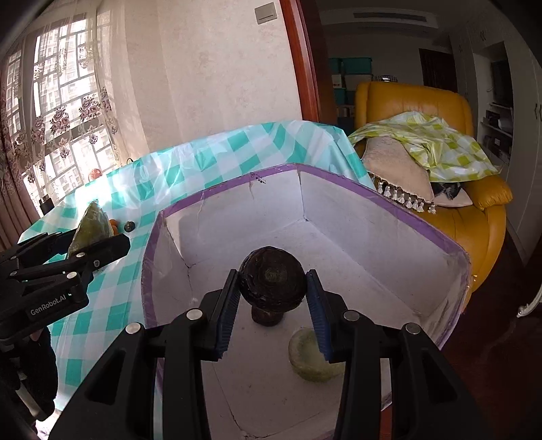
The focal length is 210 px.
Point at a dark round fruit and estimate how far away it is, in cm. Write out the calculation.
Pixel: (273, 281)
Endpoints: (241, 279), (305, 279)
Apparent span = 305 − 241 = 64 px
Actual span ≈ 3.6 cm
Depth = focal length × actual span ÷ apparent span = 210 × 3.6 ÷ 64 = 11.8 cm
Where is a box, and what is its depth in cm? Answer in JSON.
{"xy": [351, 80], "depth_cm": 297.9}
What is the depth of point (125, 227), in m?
0.489
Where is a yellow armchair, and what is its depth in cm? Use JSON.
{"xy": [401, 98], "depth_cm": 88.2}
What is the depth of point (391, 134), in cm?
73.1
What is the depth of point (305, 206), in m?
0.374
